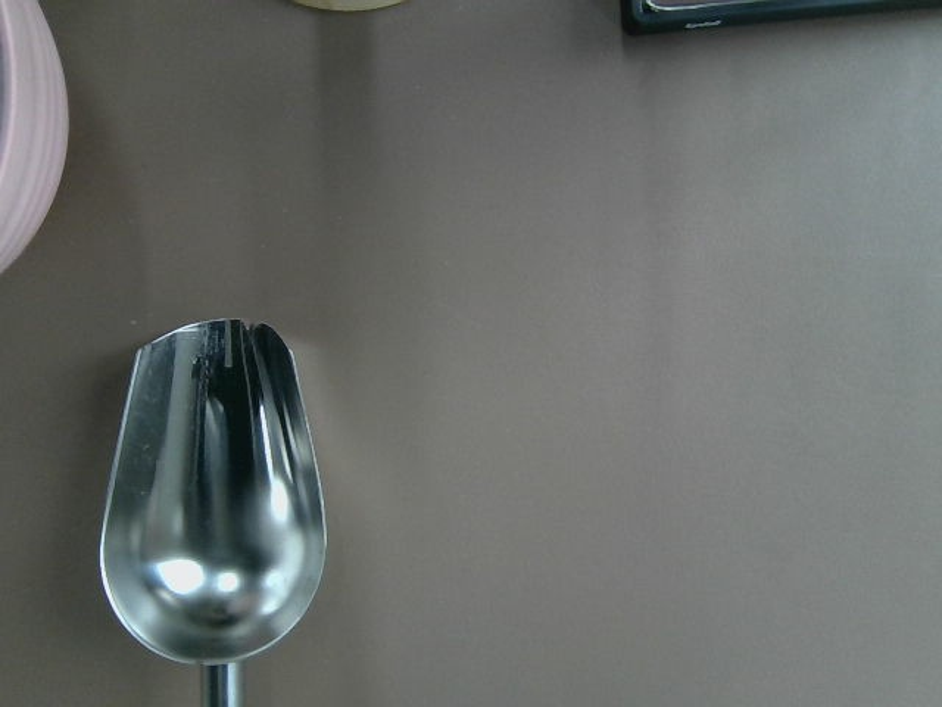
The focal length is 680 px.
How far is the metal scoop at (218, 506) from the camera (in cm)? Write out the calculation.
Physical size: about 14.5 cm
Edge pixels: (195, 662), (246, 326)
Size in pixels = sqrt((246 - 195)^2 + (662 - 326)^2) = 340 px
Distance from the camera = focal length * physical size / size in pixels = 680 * 14.5 / 340 = 29.0 cm
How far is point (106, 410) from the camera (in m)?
0.324
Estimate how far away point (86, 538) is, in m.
0.330
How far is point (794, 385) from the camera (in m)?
0.330
